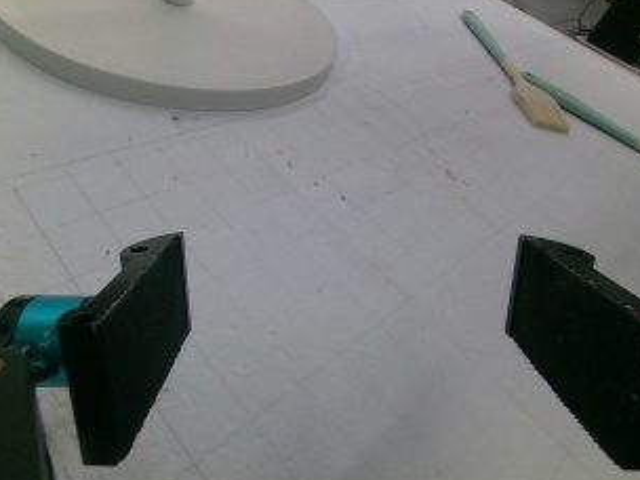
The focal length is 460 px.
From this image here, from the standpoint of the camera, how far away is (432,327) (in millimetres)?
176

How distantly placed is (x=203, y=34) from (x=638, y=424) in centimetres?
27.0

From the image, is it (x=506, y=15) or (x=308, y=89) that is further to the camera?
(x=506, y=15)

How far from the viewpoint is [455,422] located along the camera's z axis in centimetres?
15.2

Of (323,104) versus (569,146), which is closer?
(323,104)

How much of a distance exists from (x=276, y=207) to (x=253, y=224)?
0.051ft

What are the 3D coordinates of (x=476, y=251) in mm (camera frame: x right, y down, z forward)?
(73, 5, 215)

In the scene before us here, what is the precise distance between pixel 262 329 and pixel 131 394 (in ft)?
0.272

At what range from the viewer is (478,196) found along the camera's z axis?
247 millimetres

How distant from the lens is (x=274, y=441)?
131mm

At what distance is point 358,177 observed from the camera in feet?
0.752

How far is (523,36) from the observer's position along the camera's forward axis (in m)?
0.475

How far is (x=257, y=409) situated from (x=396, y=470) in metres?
0.045

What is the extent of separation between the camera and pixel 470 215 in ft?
0.766

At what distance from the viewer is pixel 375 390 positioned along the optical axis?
0.151 m

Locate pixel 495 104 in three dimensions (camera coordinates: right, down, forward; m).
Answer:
(0.128, -0.099, 0.338)

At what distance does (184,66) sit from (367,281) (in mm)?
147

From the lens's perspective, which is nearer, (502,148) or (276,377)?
(276,377)

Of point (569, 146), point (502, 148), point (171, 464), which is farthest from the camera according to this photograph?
point (569, 146)

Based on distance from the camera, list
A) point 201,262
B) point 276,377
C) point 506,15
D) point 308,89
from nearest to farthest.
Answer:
point 276,377
point 201,262
point 308,89
point 506,15

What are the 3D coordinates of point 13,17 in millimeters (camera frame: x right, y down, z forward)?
(-153, -111, 222)

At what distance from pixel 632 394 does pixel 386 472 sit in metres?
0.082

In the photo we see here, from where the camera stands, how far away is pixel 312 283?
0.175m
